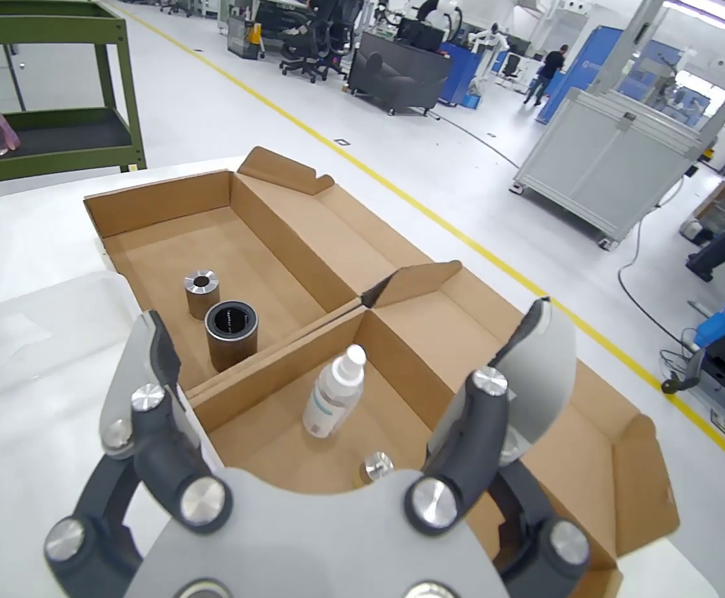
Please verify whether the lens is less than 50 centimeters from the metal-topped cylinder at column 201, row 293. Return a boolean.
True
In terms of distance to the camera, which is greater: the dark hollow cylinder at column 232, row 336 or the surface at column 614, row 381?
surface at column 614, row 381
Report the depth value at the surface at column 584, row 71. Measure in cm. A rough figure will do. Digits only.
375
